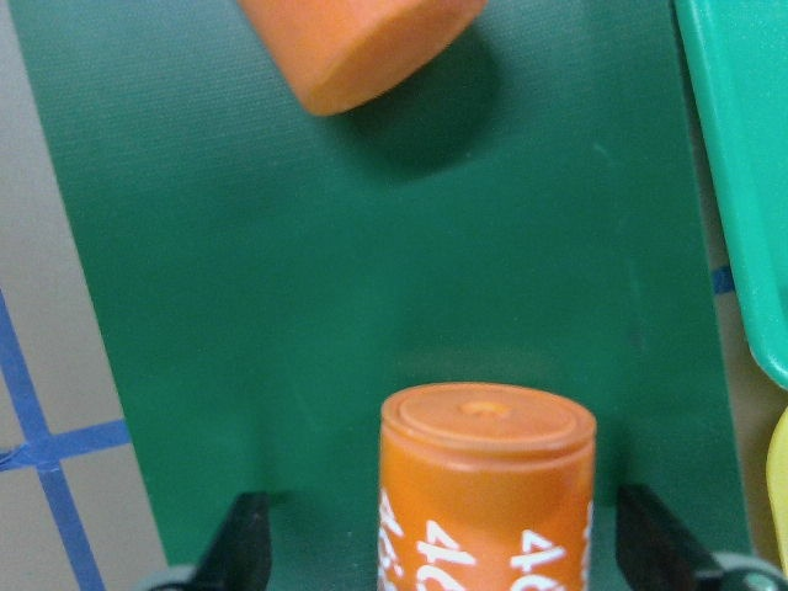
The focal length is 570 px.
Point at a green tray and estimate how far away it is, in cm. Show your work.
Position in the image: (490, 224)
Endpoints: (91, 295), (712, 295)
Apparent span = 712 − 91 = 621 px
Actual span ≈ 15.0 cm
Depth = focal length × actual span / apparent span = 570 × 15.0 / 621 = 13.8 cm
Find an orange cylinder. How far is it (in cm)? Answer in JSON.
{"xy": [488, 462], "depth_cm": 10.5}
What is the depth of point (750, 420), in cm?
20.4
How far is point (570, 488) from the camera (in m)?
0.11
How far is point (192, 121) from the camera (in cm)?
13.5
